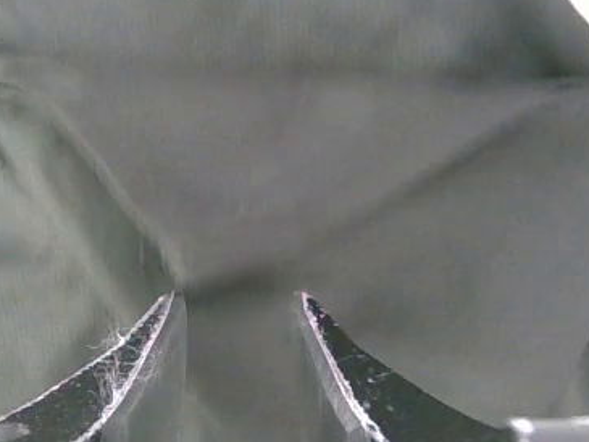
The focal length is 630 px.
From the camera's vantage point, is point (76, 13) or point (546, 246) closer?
point (76, 13)

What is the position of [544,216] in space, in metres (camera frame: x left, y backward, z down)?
(-0.070, -0.182, -0.001)

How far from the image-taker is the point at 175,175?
16.4 centimetres

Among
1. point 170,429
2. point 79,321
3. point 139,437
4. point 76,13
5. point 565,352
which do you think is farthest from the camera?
point 565,352

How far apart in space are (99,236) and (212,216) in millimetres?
31

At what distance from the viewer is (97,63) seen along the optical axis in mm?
154

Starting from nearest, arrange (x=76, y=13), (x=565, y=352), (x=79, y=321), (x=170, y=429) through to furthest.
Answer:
(x=170, y=429) < (x=76, y=13) < (x=79, y=321) < (x=565, y=352)

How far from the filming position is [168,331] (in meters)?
0.120

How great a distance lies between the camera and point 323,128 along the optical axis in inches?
6.54

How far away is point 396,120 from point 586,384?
103 millimetres

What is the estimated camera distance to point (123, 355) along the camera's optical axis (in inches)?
4.11

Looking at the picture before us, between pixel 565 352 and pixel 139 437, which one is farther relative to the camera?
pixel 565 352

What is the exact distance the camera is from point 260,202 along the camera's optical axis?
0.554 feet

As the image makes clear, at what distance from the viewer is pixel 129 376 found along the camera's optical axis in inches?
3.73

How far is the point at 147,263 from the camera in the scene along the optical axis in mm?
169

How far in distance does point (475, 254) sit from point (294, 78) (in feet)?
0.234

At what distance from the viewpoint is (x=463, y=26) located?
16.4 centimetres

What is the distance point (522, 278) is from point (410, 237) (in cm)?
3.6

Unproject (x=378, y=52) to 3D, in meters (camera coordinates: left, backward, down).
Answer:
(-0.021, -0.163, -0.043)

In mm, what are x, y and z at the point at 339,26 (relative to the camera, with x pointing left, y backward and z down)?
(-11, -160, -49)

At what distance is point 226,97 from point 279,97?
0.014m
